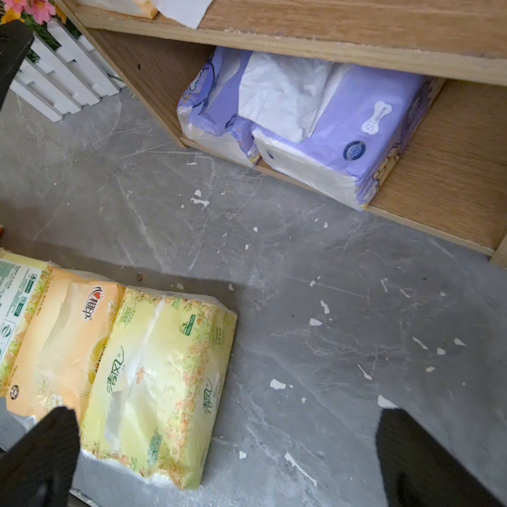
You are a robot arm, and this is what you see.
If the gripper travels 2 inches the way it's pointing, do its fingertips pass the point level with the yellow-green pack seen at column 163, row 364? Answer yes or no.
no

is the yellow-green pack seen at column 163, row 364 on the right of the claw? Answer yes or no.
no

